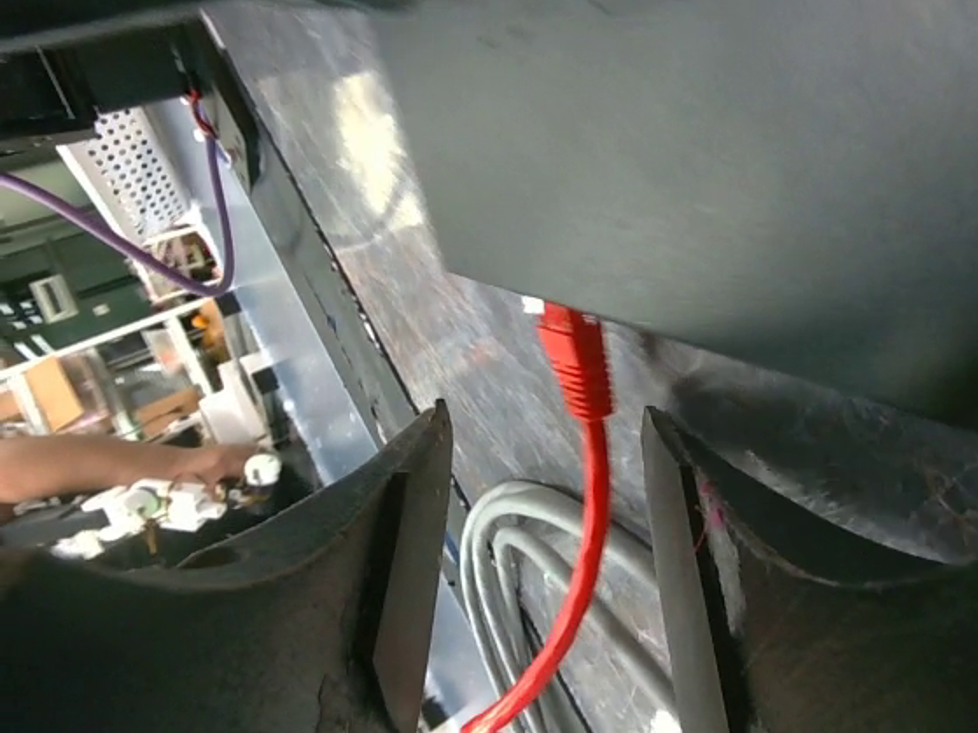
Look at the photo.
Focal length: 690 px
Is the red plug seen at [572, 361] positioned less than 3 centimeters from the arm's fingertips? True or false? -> true
